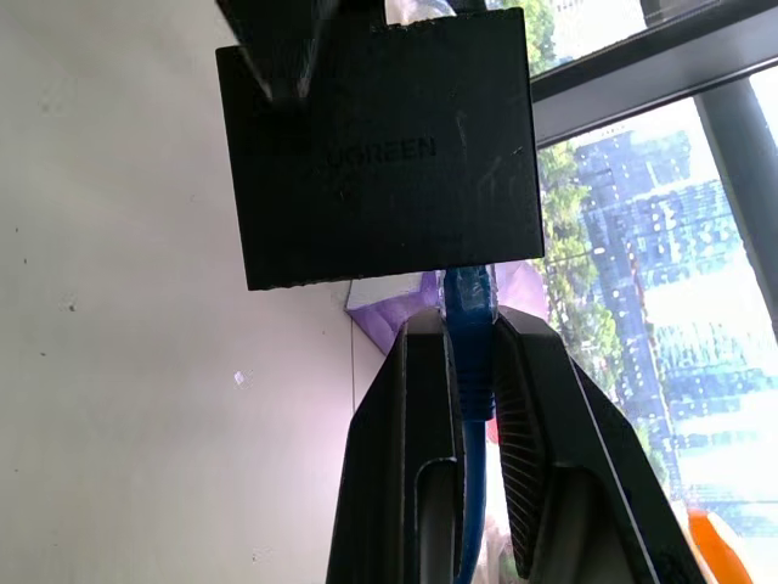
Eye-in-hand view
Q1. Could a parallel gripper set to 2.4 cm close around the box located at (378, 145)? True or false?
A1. False

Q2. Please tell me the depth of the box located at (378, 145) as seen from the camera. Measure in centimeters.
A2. 8.6 cm

